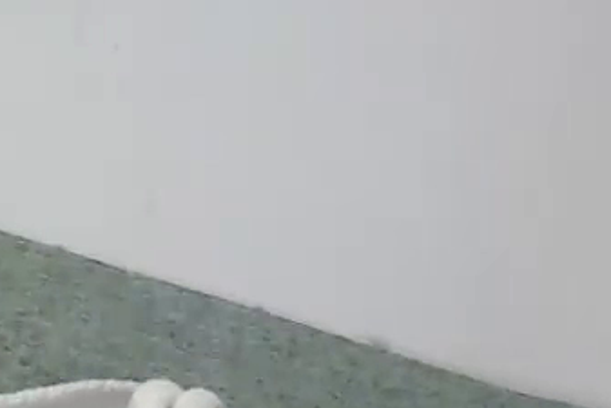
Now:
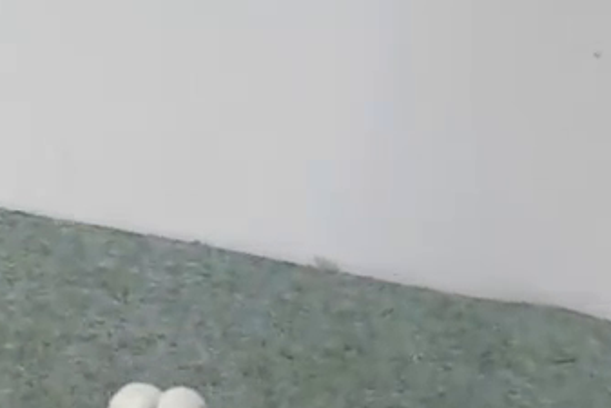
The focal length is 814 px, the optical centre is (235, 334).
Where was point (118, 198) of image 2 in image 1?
[191, 260]
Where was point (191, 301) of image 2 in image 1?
[251, 361]
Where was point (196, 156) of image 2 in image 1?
[270, 230]
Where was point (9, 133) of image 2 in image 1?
[102, 189]
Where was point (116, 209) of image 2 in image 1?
[188, 270]
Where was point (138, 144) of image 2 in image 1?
[218, 212]
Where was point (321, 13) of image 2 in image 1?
[405, 115]
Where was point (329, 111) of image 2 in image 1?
[399, 203]
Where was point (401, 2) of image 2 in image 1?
[479, 114]
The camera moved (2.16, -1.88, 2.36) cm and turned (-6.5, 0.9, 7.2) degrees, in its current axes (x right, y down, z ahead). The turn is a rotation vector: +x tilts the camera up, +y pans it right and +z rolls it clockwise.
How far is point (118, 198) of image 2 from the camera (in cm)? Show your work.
In image 1: (191, 260)
Lens distortion: small
Corrected for the turn = (191, 260) rotated by (6.5, -0.9, -7.2) degrees = (162, 173)
Parallax in x = 162 − 118 = 44 px
Pixels from centre = 162 − 235 = -73 px
Depth = (focal length × move right − pixels from centre × move ahead) ÷ parallax = (814 × 2.16 − (-73) × 2.36) ÷ 44 = (1758.24 − (-172.28)) ÷ 44 = 1930.52 ÷ 44 = 43.9 cm
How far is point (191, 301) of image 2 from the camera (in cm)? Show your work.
In image 1: (251, 361)
Lens distortion: small
Corrected for the turn = (251, 361) rotated by (6.5, -0.9, -7.2) degrees = (236, 267)
Parallax in x = 236 − 191 = 45 px
Pixels from centre = 236 − 235 = 1 px
Depth = (focal length × move right − pixels from centre × move ahead) ÷ parallax = (814 × 2.16 − 1 × 2.36) ÷ 45 = (1758.24 − 2.36) ÷ 45 = 1755.88 ÷ 45 = 39.0 cm
